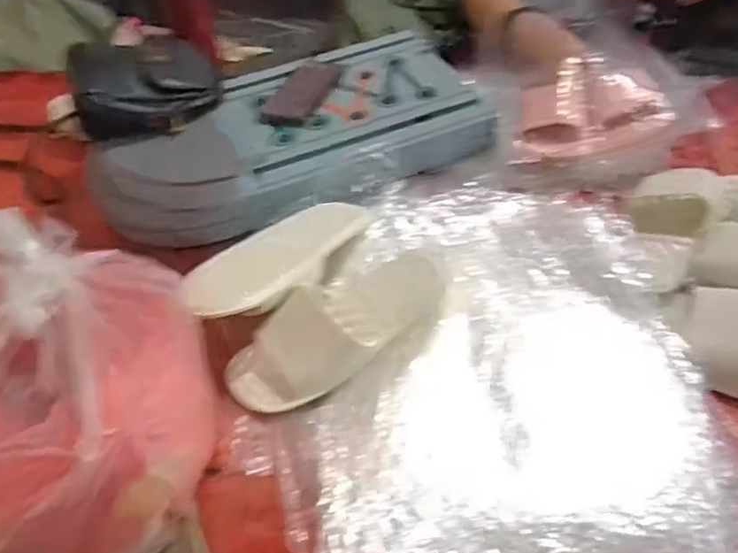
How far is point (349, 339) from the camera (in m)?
0.668
